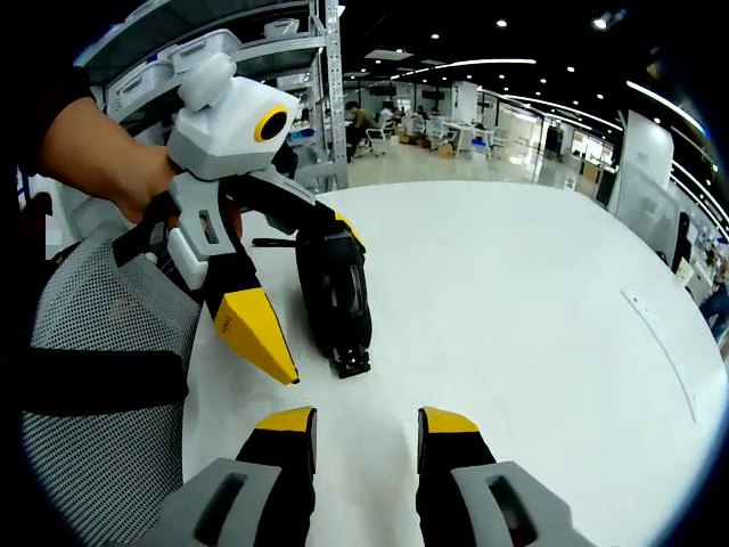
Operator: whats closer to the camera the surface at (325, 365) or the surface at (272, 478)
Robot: surface at (272, 478)
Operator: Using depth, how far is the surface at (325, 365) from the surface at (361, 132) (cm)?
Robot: 478.7
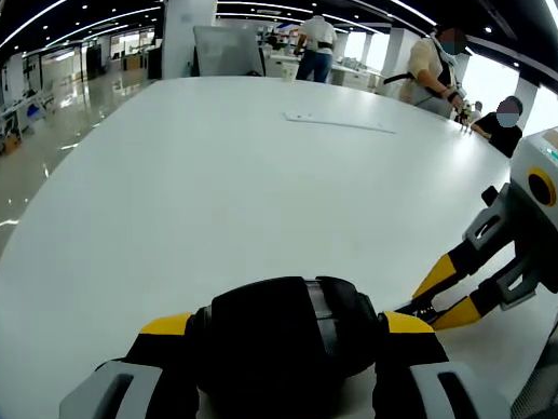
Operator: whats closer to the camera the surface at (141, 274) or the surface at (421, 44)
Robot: surface at (141, 274)
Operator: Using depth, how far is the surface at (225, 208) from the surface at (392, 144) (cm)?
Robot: 42.0
